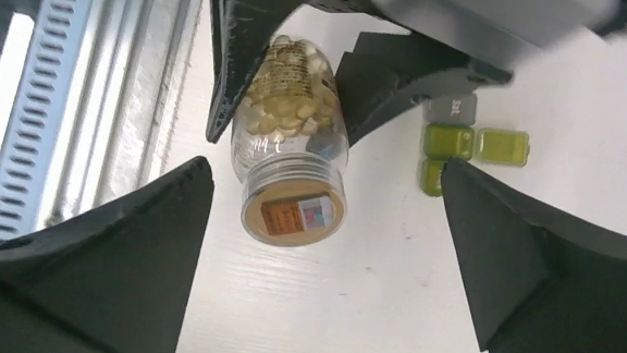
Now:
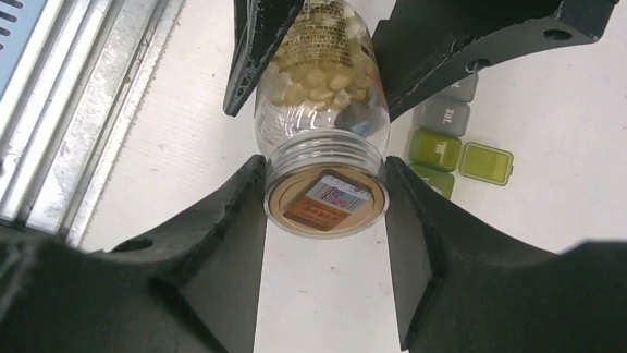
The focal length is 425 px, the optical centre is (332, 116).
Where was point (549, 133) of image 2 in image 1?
[565, 106]
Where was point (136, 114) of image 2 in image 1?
[167, 154]
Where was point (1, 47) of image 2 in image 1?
[45, 114]
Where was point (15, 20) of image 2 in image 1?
[52, 88]
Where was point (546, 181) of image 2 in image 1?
[570, 154]
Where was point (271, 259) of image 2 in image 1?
[309, 268]
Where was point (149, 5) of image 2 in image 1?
[162, 53]
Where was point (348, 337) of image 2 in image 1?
[394, 331]
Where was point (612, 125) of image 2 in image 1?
out of view
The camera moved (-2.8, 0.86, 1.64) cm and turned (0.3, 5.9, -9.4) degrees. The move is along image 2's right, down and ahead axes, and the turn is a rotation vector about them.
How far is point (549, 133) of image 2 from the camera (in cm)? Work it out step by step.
Match in image 1: (565, 106)
Lens distortion: small
Corrected for the turn = (565, 106) rotated by (-0.3, -5.9, 9.4) degrees = (510, 142)
Parallax in x = 510 − 549 = -39 px
Pixels from centre = 510 − 332 = 178 px
Depth = (focal length × move right − pixels from centre × move ahead) ÷ parallax = (425 × (-2.8) − 178 × 1.64) ÷ (-39) = (-1190 − 291.92) ÷ (-39) = -1481.92 ÷ (-39) = 38.0 cm
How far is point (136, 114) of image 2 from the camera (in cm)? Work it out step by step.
Match in image 1: (167, 154)
Lens distortion: small
Corrected for the turn = (167, 154) rotated by (-0.3, -5.9, 9.4) degrees = (110, 126)
Parallax in x = 110 − 136 = -26 px
Pixels from centre = 110 − 332 = -222 px
Depth = (focal length × move right − pixels from centre × move ahead) ÷ parallax = (425 × (-2.8) − (-222) × 1.64) ÷ (-26) = (-1190 − (-364.08)) ÷ (-26) = -825.92 ÷ (-26) = 31.8 cm
